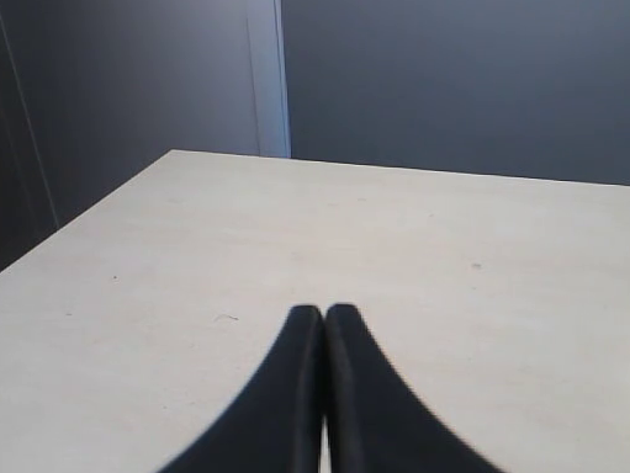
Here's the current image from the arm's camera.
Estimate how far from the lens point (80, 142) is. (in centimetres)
130.9 cm
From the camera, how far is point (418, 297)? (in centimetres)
49.8 cm
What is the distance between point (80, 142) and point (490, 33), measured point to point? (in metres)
0.882 m
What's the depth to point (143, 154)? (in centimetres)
123.3 cm
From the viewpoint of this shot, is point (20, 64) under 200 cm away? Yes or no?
Yes
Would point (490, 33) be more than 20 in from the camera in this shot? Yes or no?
Yes
